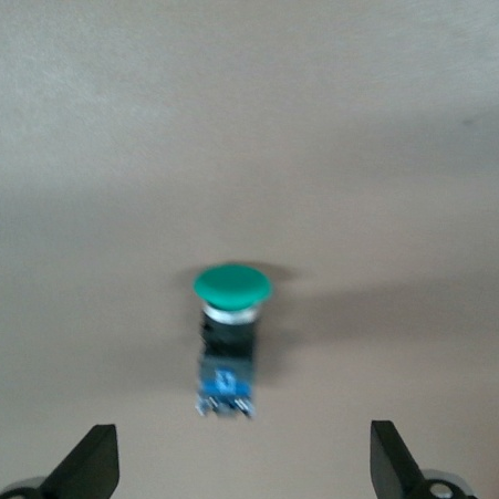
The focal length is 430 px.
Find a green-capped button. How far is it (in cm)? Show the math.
Location: (231, 287)
Opposite edges: (194, 287), (271, 287)
Size in pixels = 271 - 194 = 77 px
Physical size ≈ 3.8 cm
Distance from the camera = focal length × physical size / size in pixels = 430 × 3.8 / 77 = 21.2 cm
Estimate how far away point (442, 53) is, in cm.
20.0
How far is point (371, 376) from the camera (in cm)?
25.7
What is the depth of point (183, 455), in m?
0.28
